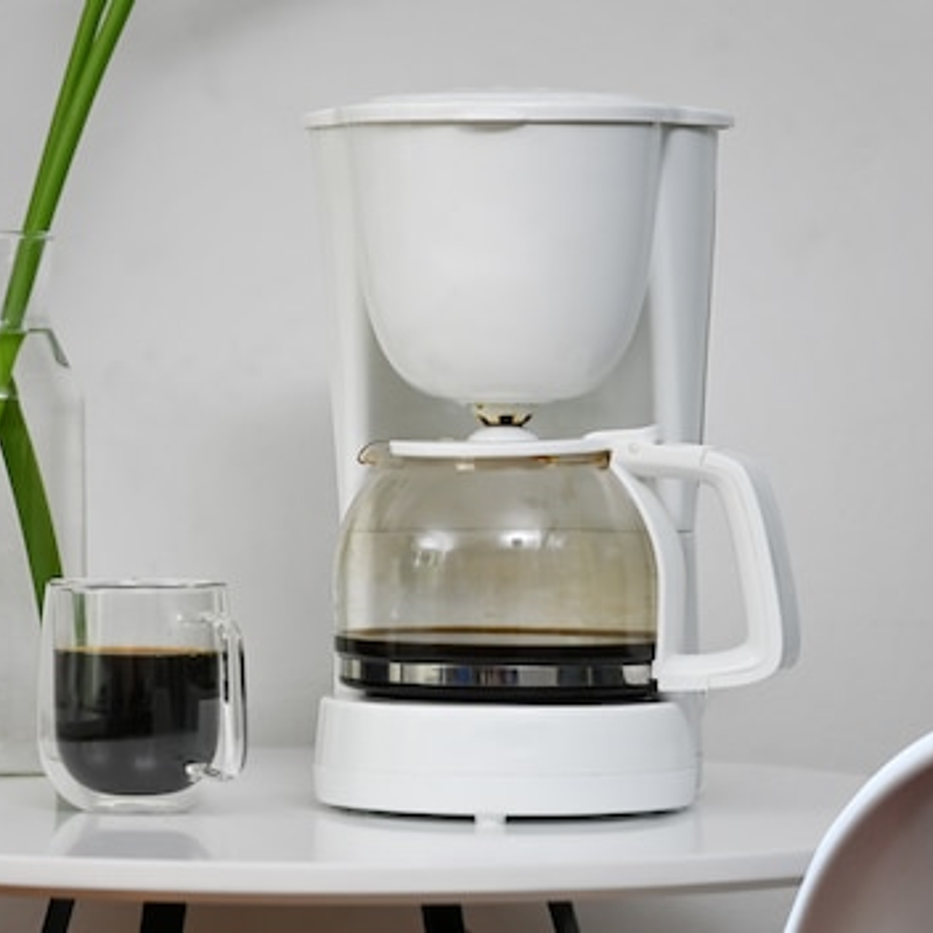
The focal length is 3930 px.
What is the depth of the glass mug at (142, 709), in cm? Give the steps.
Edges: (142, 580), (142, 812)
Actual span ≈ 9.8 cm
Apparent span = 812 - 580 = 232 px
Distance = focal length · actual span / apparent span = 3930 · 9.8 / 232 = 166.0 cm
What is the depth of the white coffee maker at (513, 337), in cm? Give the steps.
Edges: (545, 89), (554, 818)
Actual span ≈ 31.3 cm
Apparent span = √((554 - 545)² + (818 - 89)²) = 729 px
Distance = focal length · actual span / apparent span = 3930 · 31.3 / 729 = 168.7 cm
